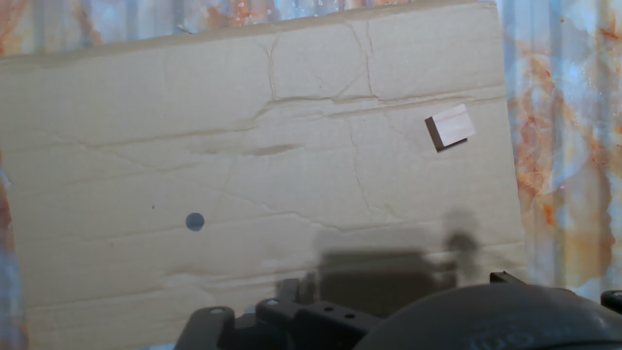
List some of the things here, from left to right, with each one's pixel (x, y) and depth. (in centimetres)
- flattened brown cardboard sheet: [366, 156], 42.1 cm
- white square block: [454, 124], 38.9 cm

